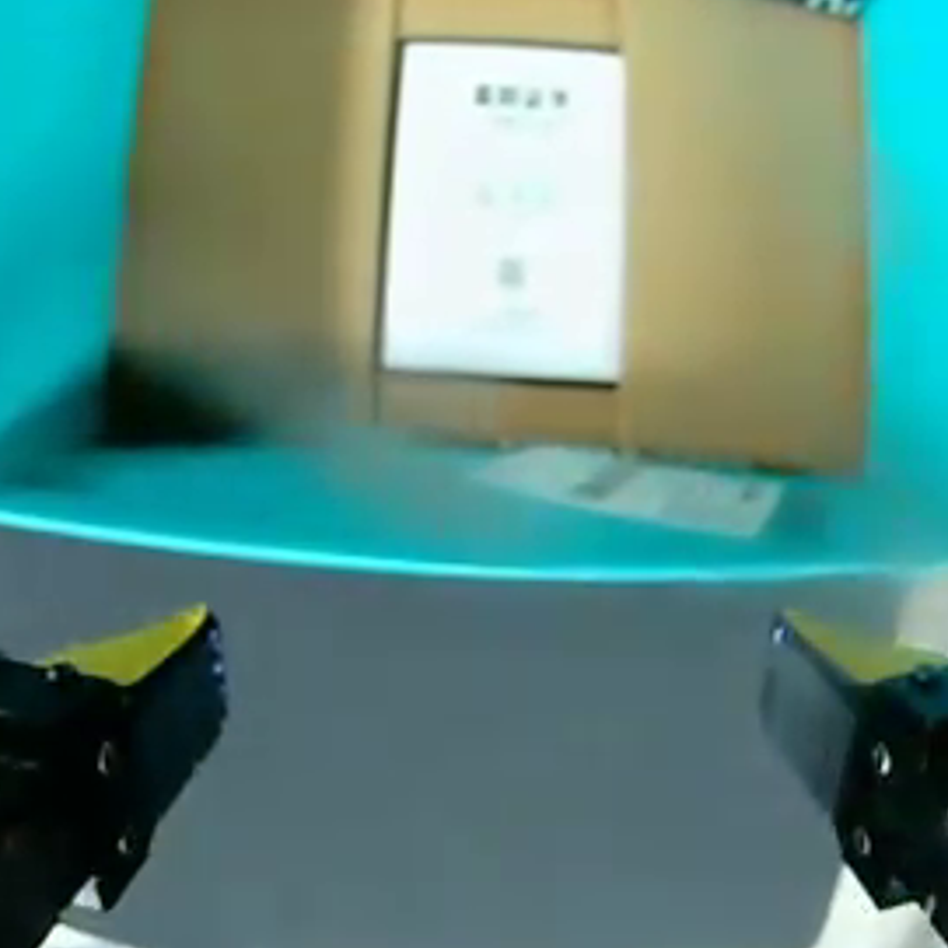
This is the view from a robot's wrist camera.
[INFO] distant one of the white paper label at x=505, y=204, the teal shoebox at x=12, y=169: The white paper label
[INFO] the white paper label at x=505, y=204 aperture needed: 11.2 cm
